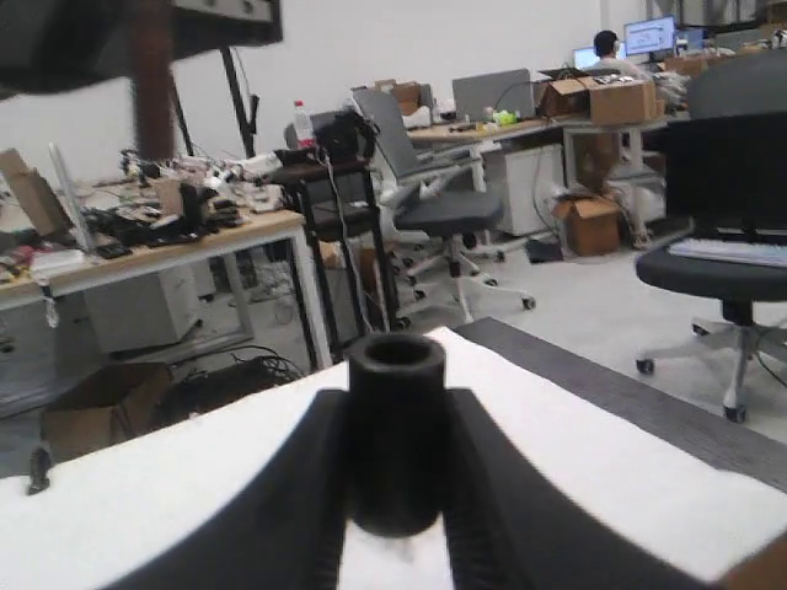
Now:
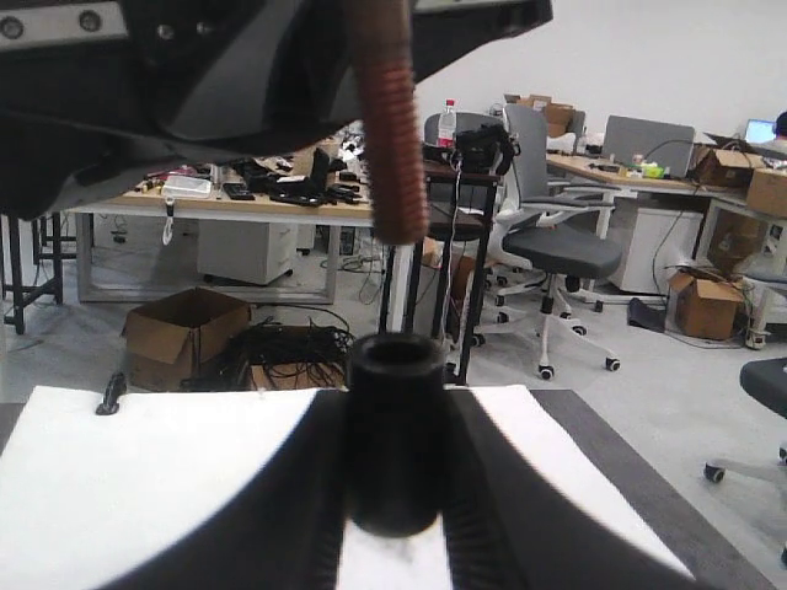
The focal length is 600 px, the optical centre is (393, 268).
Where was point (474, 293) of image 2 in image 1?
[384, 279]
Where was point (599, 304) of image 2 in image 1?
[500, 254]
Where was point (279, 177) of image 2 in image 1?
[151, 224]
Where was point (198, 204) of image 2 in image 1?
[75, 276]
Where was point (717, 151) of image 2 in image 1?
[554, 84]
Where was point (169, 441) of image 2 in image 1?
[111, 493]
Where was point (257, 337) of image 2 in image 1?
[185, 391]
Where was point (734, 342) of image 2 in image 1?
[625, 248]
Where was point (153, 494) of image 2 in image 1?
[110, 544]
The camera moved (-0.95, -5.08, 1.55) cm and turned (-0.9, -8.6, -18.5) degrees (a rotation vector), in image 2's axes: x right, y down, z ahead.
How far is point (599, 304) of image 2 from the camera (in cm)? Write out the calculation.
Same point in image 1: (500, 254)
Lens distortion: small
Without the rotation = (500, 254) rotated by (0.9, 8.6, 18.5) degrees = (595, 295)
Parallax in y = 295 − 304 = -9 px, too small to triangulate
Depth by eye ≈ 350.0 cm
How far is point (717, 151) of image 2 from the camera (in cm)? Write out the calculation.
Same point in image 1: (554, 84)
Lens distortion: small
Without the rotation = (554, 84) rotated by (0.9, 8.6, 18.5) degrees = (711, 142)
Parallax in y = 142 − 151 = -9 px, too small to triangulate
Depth by eye ≈ 319.8 cm
